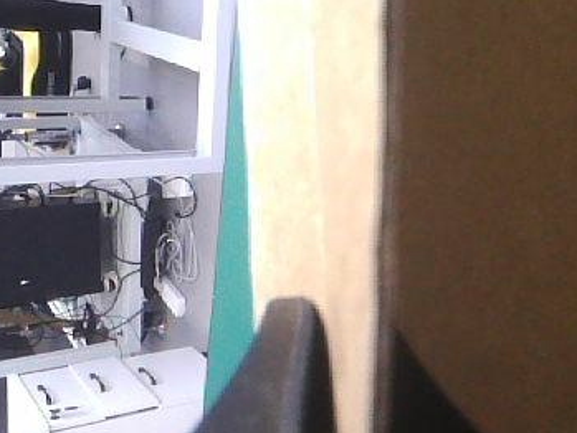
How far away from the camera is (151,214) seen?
8.251 ft

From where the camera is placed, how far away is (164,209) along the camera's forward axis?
8.268ft

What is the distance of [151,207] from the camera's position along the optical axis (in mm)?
2510

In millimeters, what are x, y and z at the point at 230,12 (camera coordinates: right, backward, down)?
(-147, -2036, -516)

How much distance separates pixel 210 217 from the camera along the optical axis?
89.64 inches

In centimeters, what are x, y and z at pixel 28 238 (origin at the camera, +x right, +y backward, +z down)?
(-78.1, -253.0, 6.4)

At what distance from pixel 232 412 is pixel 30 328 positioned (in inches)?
120.98

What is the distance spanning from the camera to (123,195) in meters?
2.55

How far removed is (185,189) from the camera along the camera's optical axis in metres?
2.39

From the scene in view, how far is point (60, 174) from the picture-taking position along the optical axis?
69.09 inches

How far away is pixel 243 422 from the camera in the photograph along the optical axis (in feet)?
0.28

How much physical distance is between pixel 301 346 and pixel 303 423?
1.5cm

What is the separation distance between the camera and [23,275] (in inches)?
100.20

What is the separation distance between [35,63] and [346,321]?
3110 mm

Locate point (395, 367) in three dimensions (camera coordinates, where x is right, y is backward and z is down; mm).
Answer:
(12, -95, 17)
